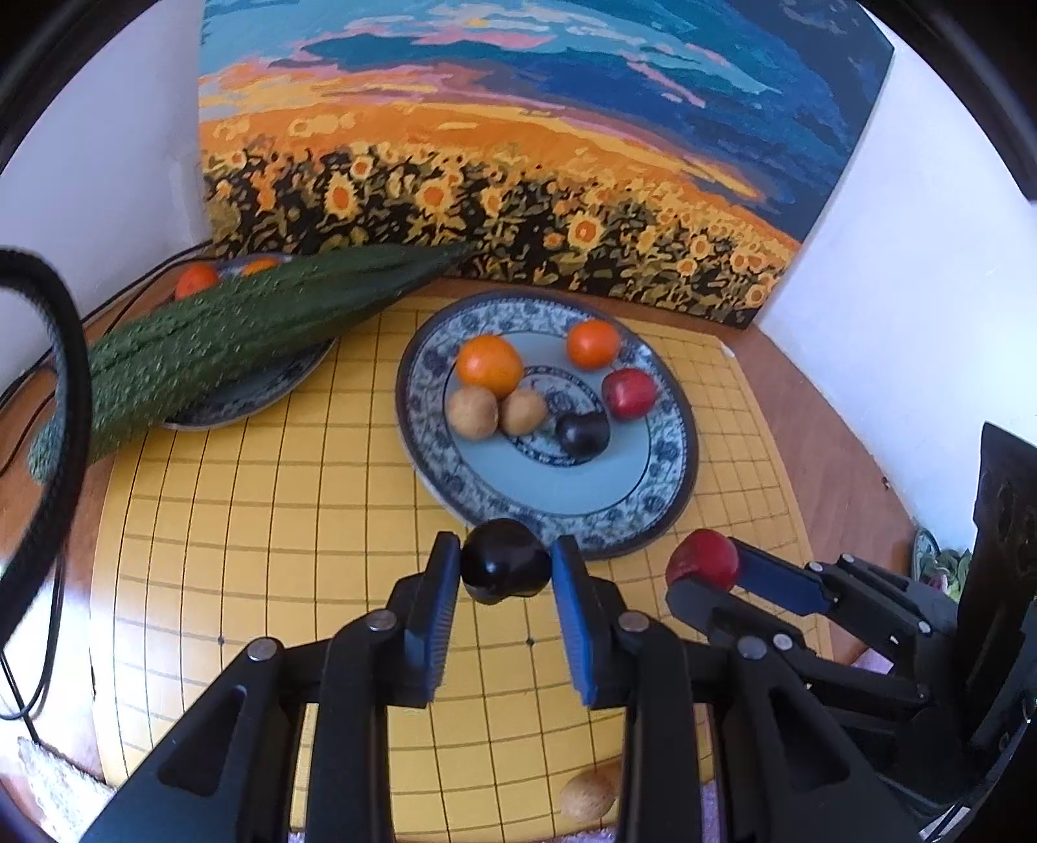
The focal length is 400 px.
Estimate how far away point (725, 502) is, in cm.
22.7
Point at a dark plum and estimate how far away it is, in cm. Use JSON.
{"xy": [504, 561], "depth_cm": 11.2}
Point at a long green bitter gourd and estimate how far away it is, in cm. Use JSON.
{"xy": [214, 338], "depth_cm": 14.5}
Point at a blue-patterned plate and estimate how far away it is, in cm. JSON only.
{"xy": [649, 513], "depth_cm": 19.6}
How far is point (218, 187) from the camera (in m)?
0.174
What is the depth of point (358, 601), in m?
0.156
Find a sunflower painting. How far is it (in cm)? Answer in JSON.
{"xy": [519, 163], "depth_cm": 20.9}
